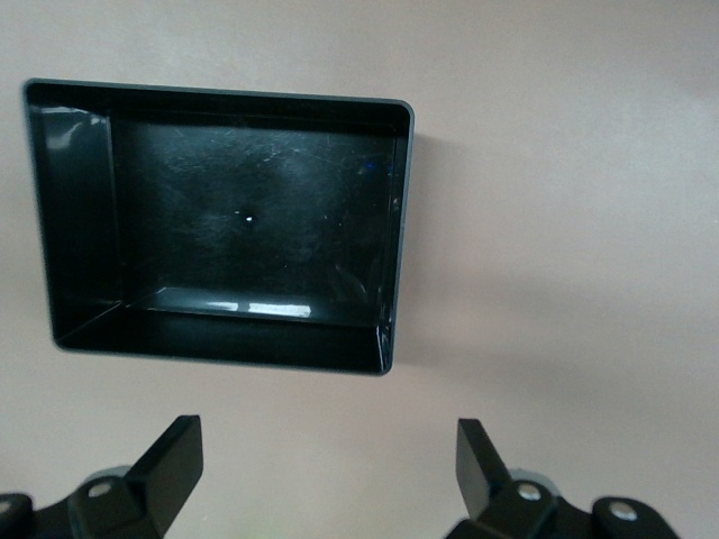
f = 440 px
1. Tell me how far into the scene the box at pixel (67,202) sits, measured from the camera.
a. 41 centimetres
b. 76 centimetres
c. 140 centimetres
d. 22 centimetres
a.
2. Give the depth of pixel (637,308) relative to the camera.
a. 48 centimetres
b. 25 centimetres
a.
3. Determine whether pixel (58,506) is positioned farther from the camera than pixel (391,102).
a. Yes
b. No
b.
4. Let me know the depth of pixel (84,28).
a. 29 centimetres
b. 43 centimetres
b.
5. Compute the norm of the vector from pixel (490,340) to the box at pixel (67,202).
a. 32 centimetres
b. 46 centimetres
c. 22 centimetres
b.
